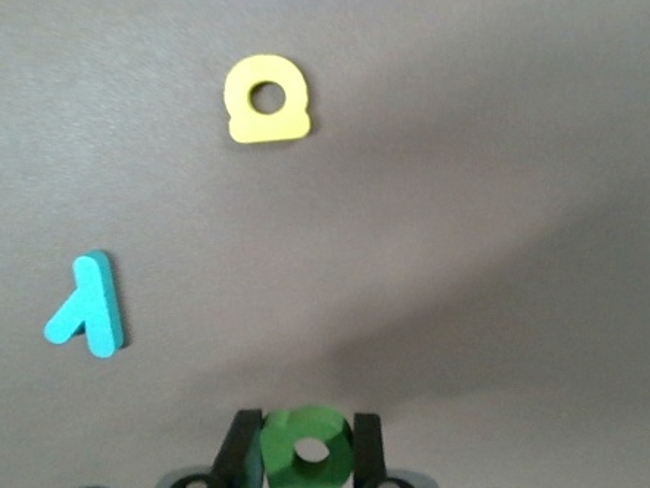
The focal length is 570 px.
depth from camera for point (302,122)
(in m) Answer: 0.172 meters.
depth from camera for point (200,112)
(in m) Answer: 0.180 meters.
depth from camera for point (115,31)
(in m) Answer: 0.175 meters.
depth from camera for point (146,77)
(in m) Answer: 0.178 meters.
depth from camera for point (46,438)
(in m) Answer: 0.207 meters.
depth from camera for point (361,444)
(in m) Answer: 0.139 meters.
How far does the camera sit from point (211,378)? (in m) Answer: 0.200 meters.
